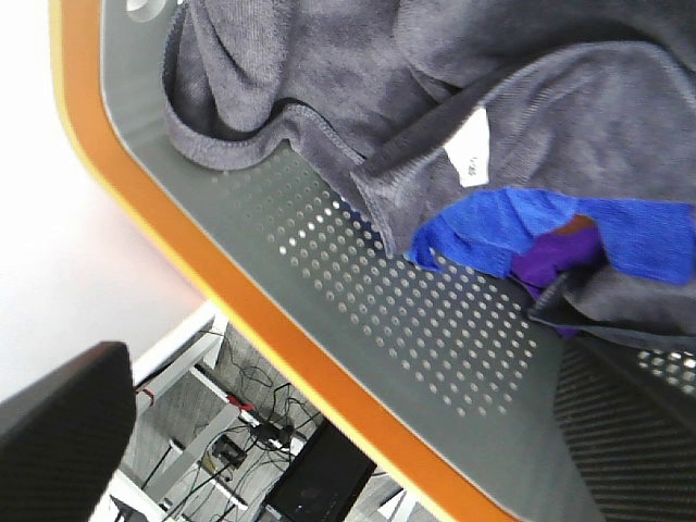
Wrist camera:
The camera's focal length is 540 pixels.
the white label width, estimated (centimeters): 2.1
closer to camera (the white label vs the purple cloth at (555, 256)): white label
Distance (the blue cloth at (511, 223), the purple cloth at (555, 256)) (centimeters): 5.5
